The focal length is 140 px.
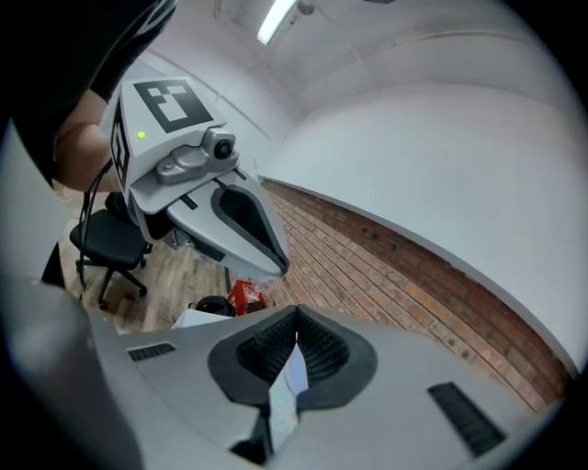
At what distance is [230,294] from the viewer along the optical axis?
1067 mm

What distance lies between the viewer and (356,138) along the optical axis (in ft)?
3.09

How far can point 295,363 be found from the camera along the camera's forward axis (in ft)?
1.39

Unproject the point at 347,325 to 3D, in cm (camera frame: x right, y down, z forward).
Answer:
(3.0, 5.2, 7.2)

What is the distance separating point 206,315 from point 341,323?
19.91 inches

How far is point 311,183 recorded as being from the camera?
3.507 ft

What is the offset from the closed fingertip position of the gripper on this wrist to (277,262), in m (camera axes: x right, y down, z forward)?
(-0.011, -0.032, 0.015)

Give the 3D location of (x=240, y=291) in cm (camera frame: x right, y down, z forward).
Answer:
(-43.4, 40.1, 97.3)

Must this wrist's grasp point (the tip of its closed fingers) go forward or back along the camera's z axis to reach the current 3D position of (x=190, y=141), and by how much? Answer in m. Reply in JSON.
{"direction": "back", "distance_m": 0.025}

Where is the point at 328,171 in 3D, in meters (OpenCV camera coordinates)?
(0.237, -0.519, 0.996)

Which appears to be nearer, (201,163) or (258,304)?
(201,163)

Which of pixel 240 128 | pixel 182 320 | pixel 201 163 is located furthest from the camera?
pixel 240 128

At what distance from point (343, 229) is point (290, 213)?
0.63 m

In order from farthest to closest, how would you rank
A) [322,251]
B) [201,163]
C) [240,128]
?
[240,128]
[322,251]
[201,163]

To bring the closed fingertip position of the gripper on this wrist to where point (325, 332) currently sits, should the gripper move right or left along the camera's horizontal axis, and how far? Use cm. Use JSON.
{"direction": "right", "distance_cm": 2.4}

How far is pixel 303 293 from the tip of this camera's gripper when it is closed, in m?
0.79

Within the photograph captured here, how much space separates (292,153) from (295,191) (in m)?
0.67

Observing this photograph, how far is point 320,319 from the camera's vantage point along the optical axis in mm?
83

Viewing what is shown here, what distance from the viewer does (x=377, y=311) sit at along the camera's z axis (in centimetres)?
53.0

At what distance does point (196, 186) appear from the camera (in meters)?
0.10

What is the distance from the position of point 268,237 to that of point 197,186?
0.08 metres

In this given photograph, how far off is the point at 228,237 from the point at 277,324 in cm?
7.3

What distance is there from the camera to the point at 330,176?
95.0 cm

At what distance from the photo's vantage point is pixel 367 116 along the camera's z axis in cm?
98.9

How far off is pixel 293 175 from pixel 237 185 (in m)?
1.37

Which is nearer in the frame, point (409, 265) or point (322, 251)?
point (409, 265)

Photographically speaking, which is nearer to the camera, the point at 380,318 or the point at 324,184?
the point at 380,318
